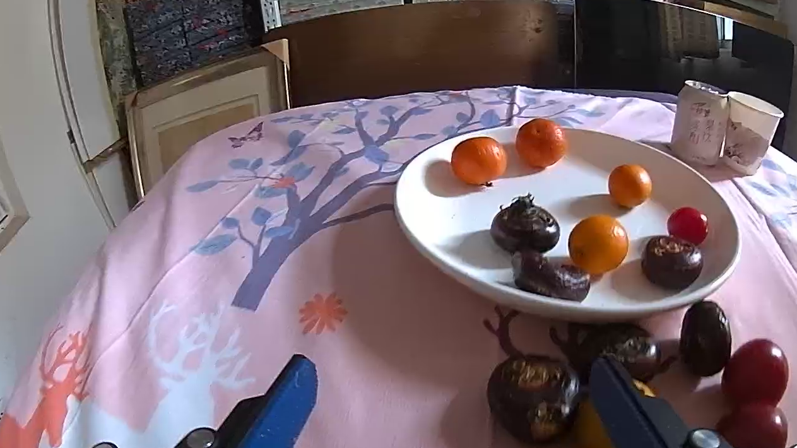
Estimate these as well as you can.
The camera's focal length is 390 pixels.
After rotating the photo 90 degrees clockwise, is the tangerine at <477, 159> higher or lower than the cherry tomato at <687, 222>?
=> Higher
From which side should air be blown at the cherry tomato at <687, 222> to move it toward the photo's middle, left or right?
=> Right
